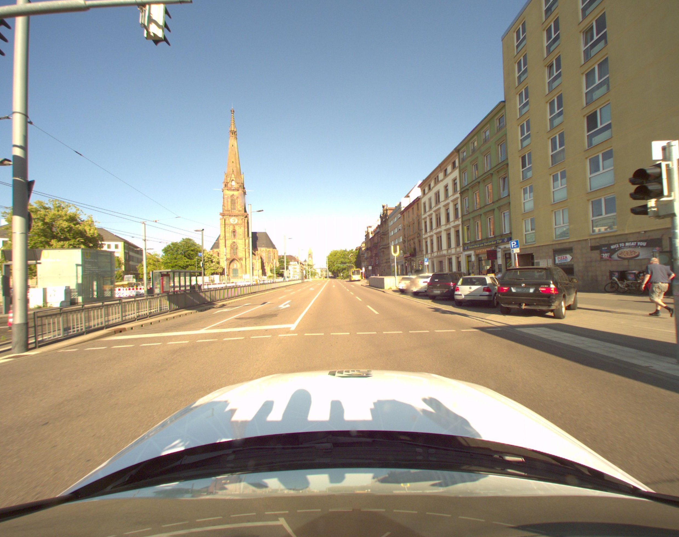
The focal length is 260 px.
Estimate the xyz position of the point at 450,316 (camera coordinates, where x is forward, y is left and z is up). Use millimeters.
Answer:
(9526, -4046, -1708)

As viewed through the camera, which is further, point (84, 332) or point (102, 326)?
point (102, 326)

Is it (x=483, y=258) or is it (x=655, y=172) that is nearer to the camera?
(x=655, y=172)

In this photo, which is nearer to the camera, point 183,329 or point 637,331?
point 637,331

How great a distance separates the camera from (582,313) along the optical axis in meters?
9.12

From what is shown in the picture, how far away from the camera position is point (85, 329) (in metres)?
9.45

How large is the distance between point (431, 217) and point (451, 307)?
3444cm

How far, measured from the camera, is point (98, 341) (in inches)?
312

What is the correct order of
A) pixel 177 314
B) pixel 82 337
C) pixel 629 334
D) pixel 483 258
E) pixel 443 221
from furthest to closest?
1. pixel 443 221
2. pixel 483 258
3. pixel 177 314
4. pixel 82 337
5. pixel 629 334

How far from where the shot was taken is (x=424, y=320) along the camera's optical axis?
347 inches

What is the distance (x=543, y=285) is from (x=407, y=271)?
4902 centimetres

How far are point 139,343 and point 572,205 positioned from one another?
2443 cm

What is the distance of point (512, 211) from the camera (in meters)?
23.5

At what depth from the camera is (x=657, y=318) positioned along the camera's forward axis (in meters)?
7.72

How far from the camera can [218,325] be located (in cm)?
942

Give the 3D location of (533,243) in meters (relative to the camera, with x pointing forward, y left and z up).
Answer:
(21.35, -16.02, 2.05)

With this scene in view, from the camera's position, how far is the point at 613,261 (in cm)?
1521

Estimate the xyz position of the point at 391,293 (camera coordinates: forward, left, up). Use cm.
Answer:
(2231, -444, -208)

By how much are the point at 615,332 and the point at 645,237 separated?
40.6 feet

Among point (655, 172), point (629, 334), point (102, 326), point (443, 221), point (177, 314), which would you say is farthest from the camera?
point (443, 221)

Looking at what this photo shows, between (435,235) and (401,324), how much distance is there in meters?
36.1

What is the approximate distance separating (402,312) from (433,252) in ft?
113

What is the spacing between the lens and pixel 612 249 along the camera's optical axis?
15182mm
